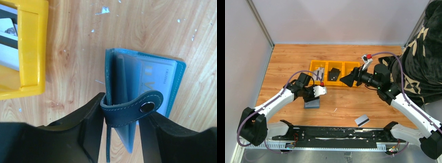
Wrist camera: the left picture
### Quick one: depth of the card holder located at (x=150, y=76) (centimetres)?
The card holder located at (x=150, y=76) lies at roughly 17.9 centimetres from the camera.

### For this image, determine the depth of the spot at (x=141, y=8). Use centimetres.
The camera sees the spot at (x=141, y=8) at a depth of 16.3 centimetres.

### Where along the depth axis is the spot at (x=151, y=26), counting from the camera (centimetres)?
The z-distance from the camera to the spot at (x=151, y=26) is 16.6 centimetres.

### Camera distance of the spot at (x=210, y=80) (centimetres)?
The range from the camera to the spot at (x=210, y=80) is 16.6 centimetres.

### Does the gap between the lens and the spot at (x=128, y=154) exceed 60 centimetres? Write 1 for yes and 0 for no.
0

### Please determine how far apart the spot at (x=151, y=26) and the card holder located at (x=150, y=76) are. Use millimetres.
The actual distance between the spot at (x=151, y=26) and the card holder located at (x=150, y=76) is close to 58 millimetres.

